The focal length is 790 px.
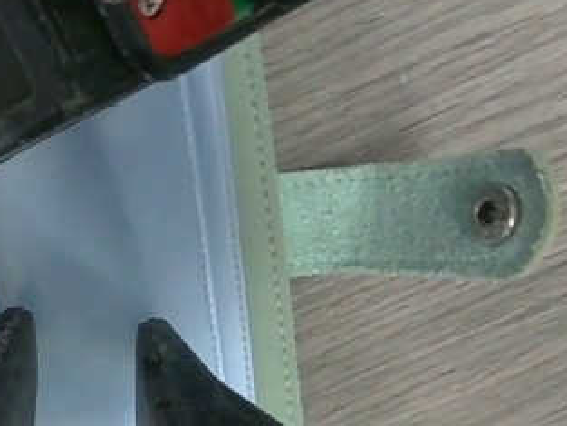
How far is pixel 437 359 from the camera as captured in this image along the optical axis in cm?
18.1

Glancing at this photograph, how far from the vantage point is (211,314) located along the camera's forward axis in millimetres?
160

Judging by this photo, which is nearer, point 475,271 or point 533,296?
point 475,271

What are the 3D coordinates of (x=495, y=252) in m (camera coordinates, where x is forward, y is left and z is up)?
(0.136, -0.032, -0.007)

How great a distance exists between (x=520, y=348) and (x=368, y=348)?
0.115ft

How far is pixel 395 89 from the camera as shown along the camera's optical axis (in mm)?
168

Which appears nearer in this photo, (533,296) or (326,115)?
(326,115)

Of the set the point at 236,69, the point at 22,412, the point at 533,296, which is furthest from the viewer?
the point at 533,296

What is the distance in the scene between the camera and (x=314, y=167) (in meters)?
0.165

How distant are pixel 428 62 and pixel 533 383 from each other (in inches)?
2.97

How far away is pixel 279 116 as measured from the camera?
161 mm

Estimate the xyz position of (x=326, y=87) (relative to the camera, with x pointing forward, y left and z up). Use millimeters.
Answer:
(163, -8, 25)

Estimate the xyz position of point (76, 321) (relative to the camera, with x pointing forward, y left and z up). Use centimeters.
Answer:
(15.1, 4.1, -2.2)

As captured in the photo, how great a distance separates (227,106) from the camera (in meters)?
0.155

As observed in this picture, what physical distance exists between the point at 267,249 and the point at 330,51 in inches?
1.61

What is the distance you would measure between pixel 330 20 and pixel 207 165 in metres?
0.037

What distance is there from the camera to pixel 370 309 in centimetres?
17.3

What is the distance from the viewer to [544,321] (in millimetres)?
187

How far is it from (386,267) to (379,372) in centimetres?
3.2

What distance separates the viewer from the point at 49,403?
0.496ft

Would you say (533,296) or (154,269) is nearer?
(154,269)

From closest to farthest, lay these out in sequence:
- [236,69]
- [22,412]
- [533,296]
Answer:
[22,412]
[236,69]
[533,296]

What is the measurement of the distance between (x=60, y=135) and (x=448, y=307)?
3.57 inches
